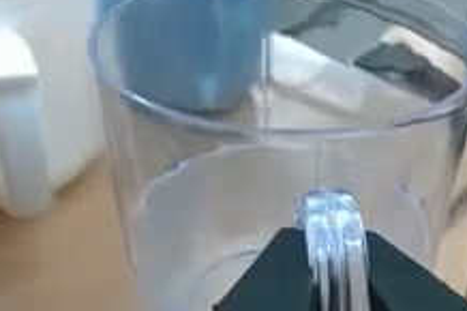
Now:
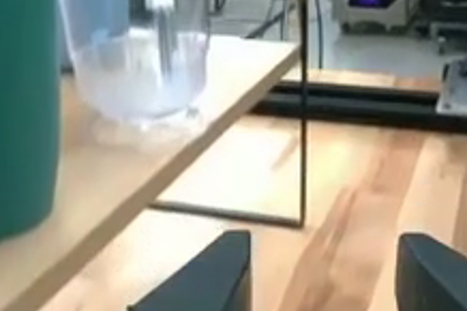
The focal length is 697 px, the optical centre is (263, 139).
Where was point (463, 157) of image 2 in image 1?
out of view
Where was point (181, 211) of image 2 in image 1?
hidden
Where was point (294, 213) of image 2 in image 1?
out of view
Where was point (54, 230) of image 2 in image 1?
out of view
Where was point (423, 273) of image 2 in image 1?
on the gripper
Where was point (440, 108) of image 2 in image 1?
out of view
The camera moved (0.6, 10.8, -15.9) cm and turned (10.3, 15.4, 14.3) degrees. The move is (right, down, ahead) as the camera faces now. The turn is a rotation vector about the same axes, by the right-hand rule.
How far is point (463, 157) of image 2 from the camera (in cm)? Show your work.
In image 1: out of view, so can't triangulate
Depth by eye ≈ 65.5 cm
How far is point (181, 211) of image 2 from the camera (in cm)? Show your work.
In image 1: hidden, so can't triangulate
Depth by eye ≈ 57.5 cm
